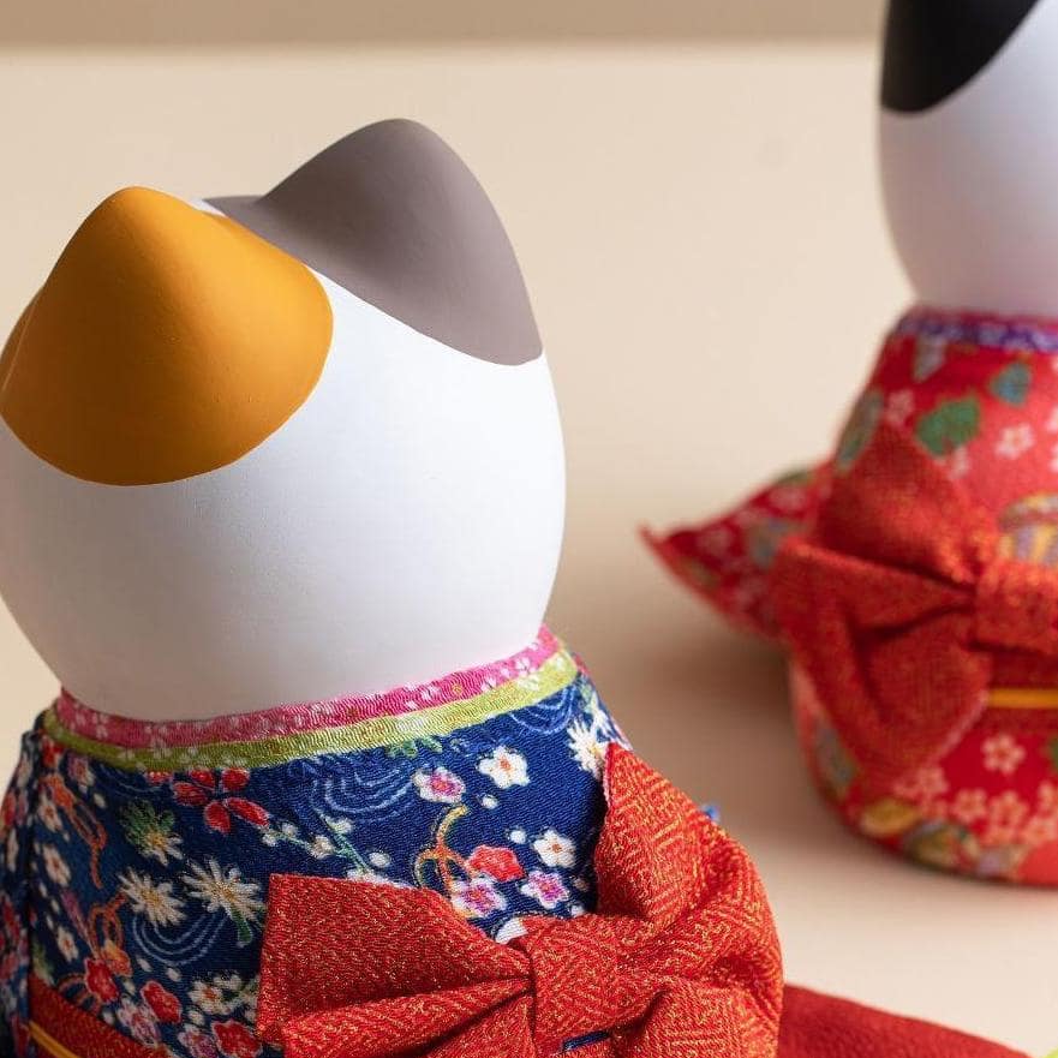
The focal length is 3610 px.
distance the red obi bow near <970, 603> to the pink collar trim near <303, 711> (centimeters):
12.8
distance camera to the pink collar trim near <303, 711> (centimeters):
34.3
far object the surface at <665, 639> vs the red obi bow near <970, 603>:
surface at <665, 639>
